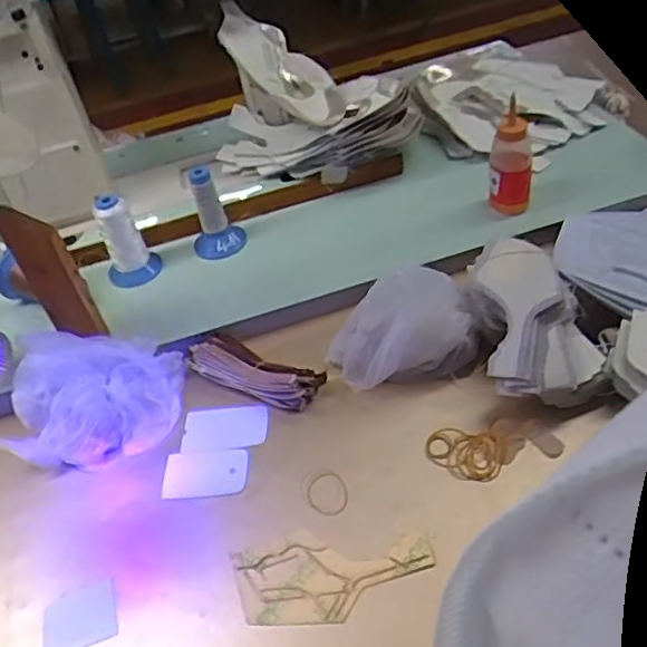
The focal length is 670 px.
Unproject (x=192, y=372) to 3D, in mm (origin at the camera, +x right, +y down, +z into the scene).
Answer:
(-144, 53, 739)

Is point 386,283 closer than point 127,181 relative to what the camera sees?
Yes

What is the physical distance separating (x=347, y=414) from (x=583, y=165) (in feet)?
1.55

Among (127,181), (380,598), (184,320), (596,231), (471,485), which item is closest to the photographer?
(380,598)

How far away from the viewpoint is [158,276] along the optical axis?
85.9cm

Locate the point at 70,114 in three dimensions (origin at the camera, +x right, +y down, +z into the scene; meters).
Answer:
(-0.328, -0.272, 0.871)

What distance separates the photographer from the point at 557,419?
0.64 meters

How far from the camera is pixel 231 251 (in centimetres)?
86.4

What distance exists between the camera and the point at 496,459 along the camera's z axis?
61.9 centimetres

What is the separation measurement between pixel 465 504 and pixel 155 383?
0.35 metres

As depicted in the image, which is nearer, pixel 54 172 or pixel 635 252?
pixel 635 252

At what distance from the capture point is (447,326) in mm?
661

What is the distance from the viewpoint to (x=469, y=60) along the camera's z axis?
1.03m

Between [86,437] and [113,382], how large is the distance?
68 mm

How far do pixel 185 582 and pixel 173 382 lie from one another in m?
0.23

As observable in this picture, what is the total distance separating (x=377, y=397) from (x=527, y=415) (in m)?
0.15

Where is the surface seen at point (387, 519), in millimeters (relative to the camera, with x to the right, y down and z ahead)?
(57, 173, 594)

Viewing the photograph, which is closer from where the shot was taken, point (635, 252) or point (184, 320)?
point (635, 252)

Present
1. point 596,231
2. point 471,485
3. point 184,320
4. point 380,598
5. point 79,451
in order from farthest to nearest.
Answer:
point 184,320 > point 596,231 > point 79,451 > point 471,485 > point 380,598

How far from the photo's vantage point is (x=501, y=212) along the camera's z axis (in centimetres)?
82.8

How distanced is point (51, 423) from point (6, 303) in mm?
242

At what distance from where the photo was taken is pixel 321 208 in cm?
90.3

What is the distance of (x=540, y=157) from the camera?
0.89 metres
